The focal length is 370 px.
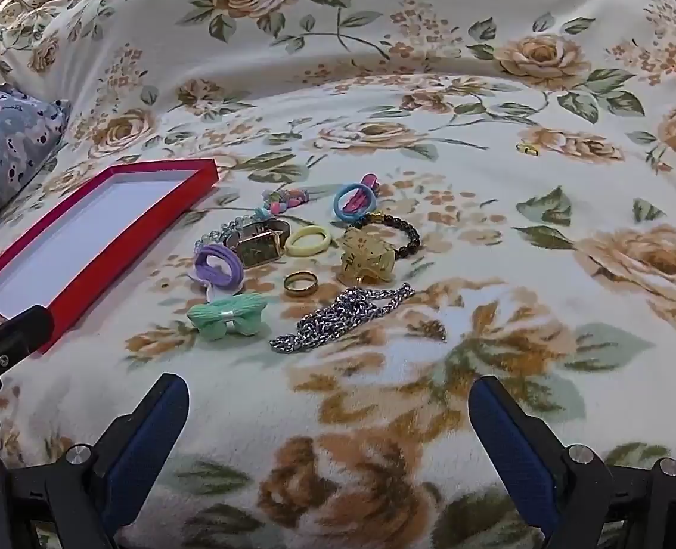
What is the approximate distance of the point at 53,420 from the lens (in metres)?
0.175

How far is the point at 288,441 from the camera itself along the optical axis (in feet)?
0.534

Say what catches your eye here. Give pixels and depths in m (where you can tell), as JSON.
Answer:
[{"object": "mint-green bow clip", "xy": [226, 315], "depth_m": 0.206}, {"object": "silver chain necklace", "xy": [341, 316]}, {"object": "tray", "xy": [128, 248], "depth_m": 0.299}]

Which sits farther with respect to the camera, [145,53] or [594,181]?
[145,53]

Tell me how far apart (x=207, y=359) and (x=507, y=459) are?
17.2 cm

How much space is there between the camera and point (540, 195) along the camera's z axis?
30.6 cm

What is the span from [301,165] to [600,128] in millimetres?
484

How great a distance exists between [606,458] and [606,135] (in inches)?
20.10

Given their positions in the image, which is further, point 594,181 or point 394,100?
point 394,100

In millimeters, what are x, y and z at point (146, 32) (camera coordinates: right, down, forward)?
(-405, -520, 580)

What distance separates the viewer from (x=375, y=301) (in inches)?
8.90

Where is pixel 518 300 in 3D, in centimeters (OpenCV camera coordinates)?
(11.2, 1.6, 20.8)

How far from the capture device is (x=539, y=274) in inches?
8.78

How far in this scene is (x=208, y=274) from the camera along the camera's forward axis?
25.9cm

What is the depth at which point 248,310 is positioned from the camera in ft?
0.686

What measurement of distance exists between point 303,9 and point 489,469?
749 millimetres

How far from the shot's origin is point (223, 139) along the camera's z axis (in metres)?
0.540

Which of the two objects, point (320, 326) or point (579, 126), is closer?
point (320, 326)
